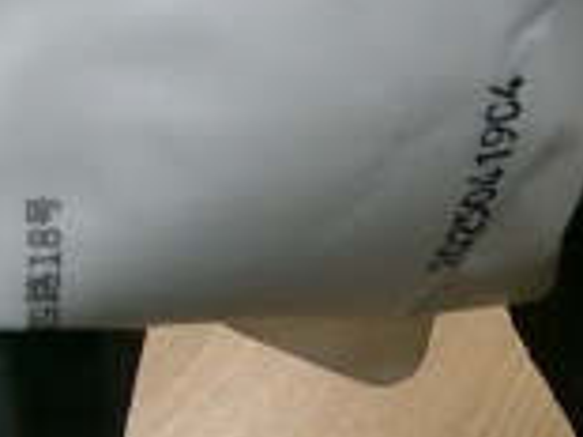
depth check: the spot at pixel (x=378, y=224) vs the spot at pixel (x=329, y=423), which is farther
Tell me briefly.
I think the spot at pixel (x=329, y=423).

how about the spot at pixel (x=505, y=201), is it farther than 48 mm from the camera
yep

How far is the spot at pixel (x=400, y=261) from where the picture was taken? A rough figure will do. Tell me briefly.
Close to 67 mm.

